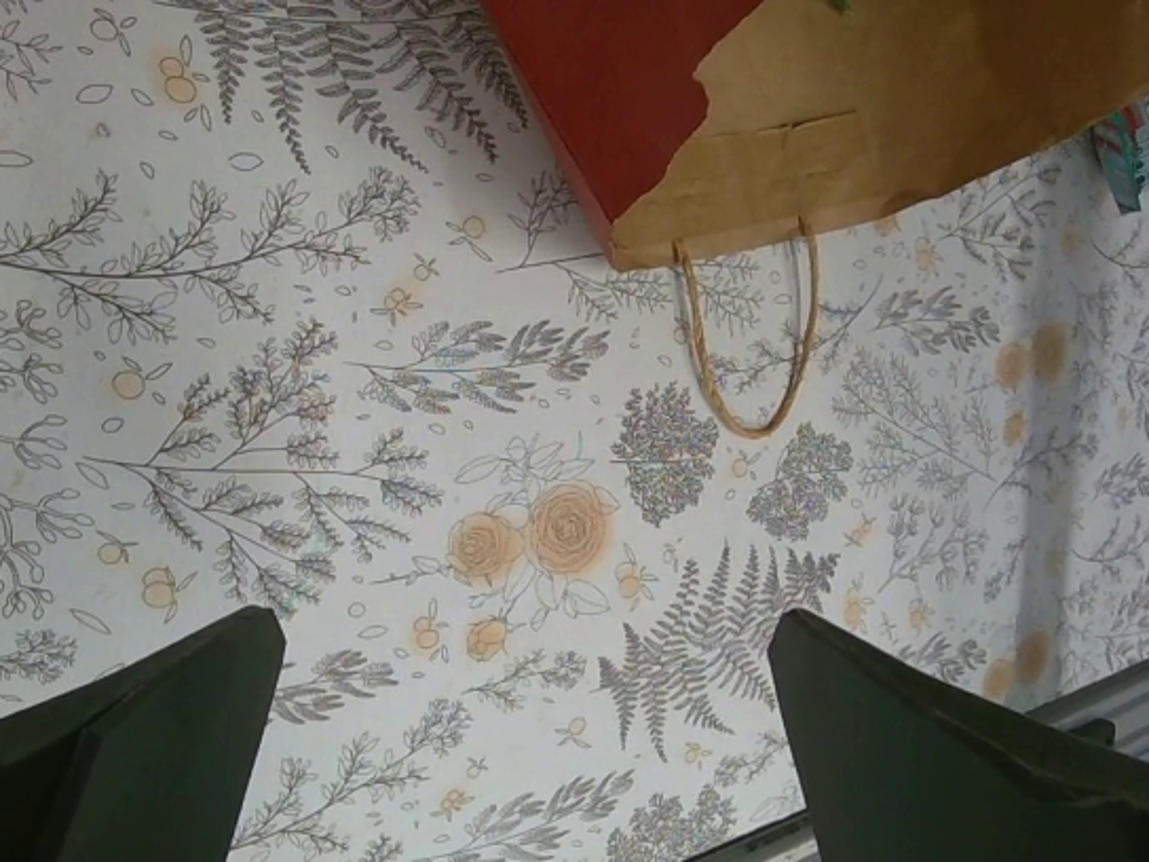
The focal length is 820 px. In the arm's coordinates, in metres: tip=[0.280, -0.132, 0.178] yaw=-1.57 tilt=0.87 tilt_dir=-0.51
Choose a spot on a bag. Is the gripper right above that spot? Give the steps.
Bag: pixel (742, 79)
Spot straight below the gripper: (290, 511)
Offset right in the image ≈ 0.198 m
Offset up in the image ≈ 0.179 m
Image right, in the arm's axes = (cos(yaw), sin(yaw)) = (cos(-1.57), sin(-1.57)) = (0.001, -1.000)
Image up, in the arm's axes = (-sin(yaw), cos(yaw)) = (1.000, 0.001)
Move = offset right × image right + offset up × image up = 0.198 × (0.001, -1.000) + 0.179 × (1.000, 0.001) = (0.179, -0.198) m
Target = tip + move = (0.280, -0.132) + (0.179, -0.198) = (0.459, -0.330) m
Length of the move = √(0.179² + (-0.198)²) = 0.267 m
Lined up (within 0.02 m)? 0.267 ≥ 0.02, so no
